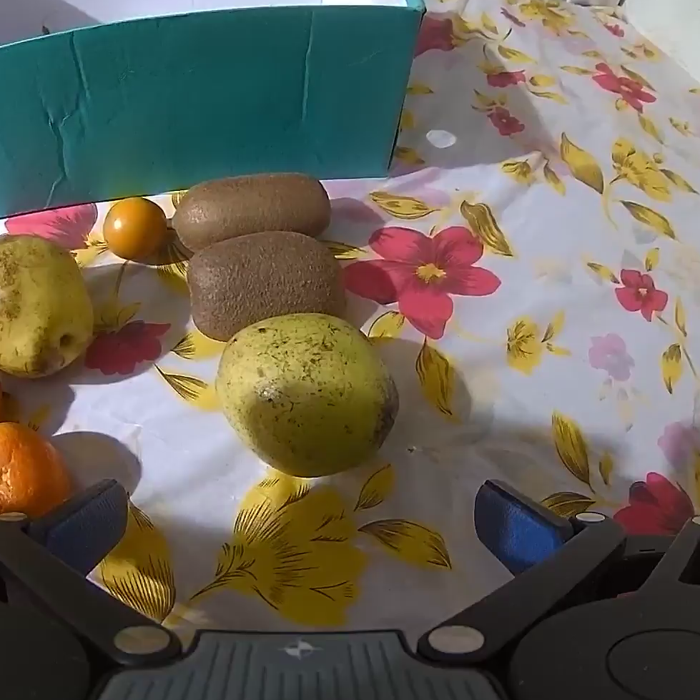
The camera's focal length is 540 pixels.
Which side of centre, left or right, is the only one the part of the teal cardboard box near x=114, y=59 is absent from?
Answer: Right
In photo terms, if a rope tied to the flowery cloth near x=591, y=292 is pulled rightwards, does the flowery cloth near x=591, y=292 move toward the centre or away from the centre?
Answer: Away from the centre
